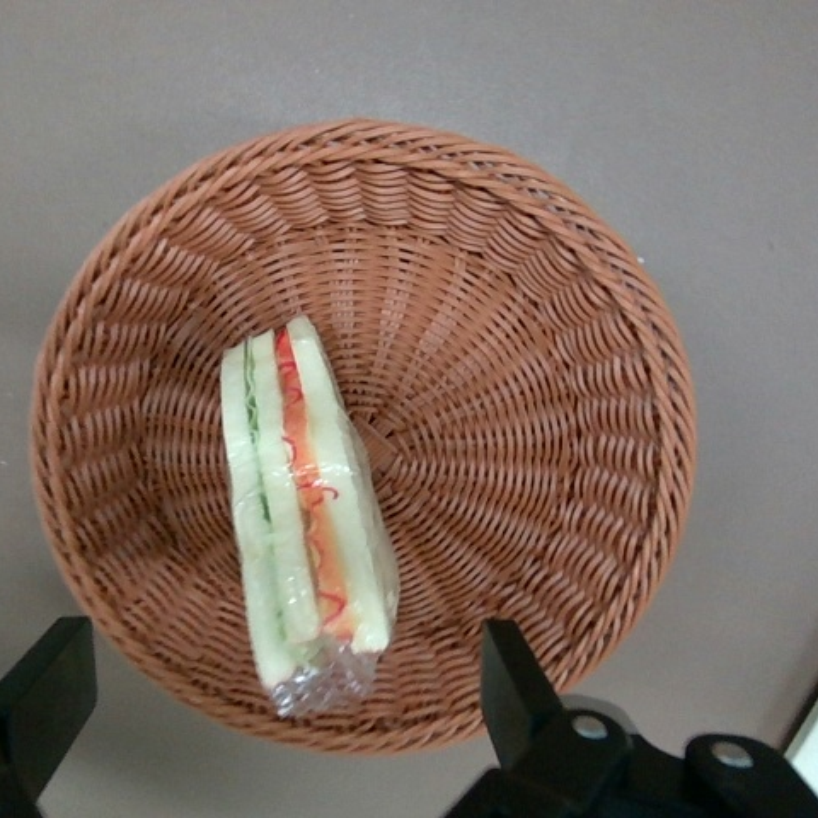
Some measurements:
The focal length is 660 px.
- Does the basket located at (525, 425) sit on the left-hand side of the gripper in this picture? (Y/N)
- N
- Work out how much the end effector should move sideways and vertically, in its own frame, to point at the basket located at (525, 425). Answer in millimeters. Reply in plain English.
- To line the gripper up with the basket located at (525, 425) in its own frame, it should move 102 mm right and 22 mm up.
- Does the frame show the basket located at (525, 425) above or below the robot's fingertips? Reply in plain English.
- The basket located at (525, 425) appears above the robot's fingertips in the frame.
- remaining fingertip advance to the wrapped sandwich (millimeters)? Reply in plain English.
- The along-axis distance from the fingertips to the wrapped sandwich works out to 87 mm.
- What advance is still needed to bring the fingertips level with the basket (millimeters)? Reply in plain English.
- The along-axis distance from the fingertips to the basket works out to 163 mm.
